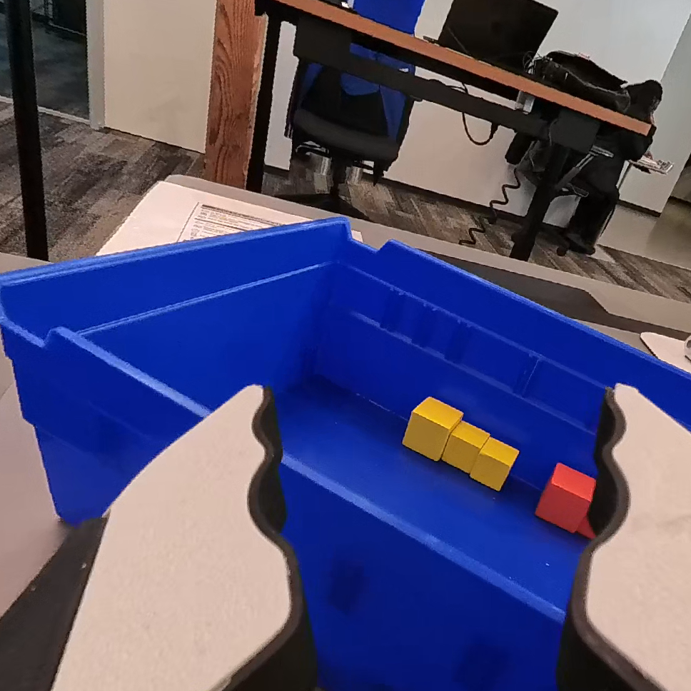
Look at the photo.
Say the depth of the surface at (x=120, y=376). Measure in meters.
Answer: 0.18 metres
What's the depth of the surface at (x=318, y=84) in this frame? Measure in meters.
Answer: 3.21 metres
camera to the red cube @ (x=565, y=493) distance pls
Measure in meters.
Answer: 0.29 metres
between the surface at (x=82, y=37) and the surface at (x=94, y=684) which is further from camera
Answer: the surface at (x=82, y=37)
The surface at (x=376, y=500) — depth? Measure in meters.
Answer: 0.29 metres
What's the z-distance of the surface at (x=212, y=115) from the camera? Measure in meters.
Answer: 2.77 metres
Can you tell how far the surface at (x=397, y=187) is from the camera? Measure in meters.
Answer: 4.91 metres
